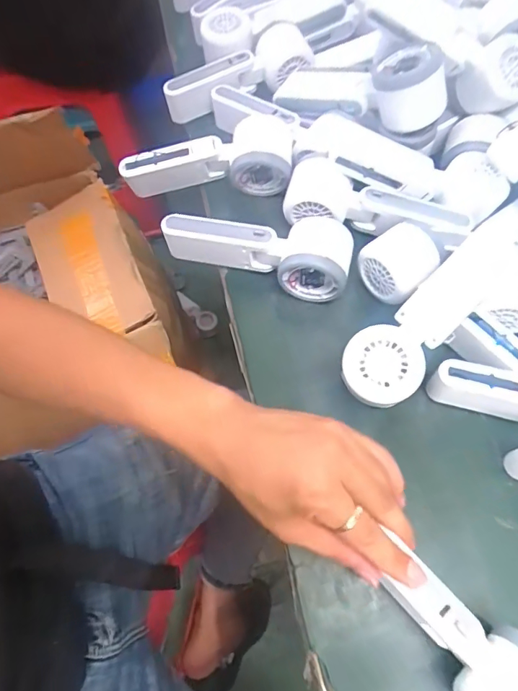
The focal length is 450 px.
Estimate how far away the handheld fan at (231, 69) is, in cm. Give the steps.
Edges: (169, 114), (307, 41)
Real size ≈ 16.5 cm
Size in the image = √((307 - 169)² + (114 - 41)²) = 156 px
Distance = focal length × real size / size in the image = 450 × 16.5 / 156 = 47.6 cm
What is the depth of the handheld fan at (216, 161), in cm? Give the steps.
Edges: (120, 162), (292, 161)
Real size ≈ 17.0 cm
Size in the image = √((292 - 120)² + (162 - 161)²) = 172 px
Distance = focal length × real size / size in the image = 450 × 17.0 / 172 = 44.5 cm
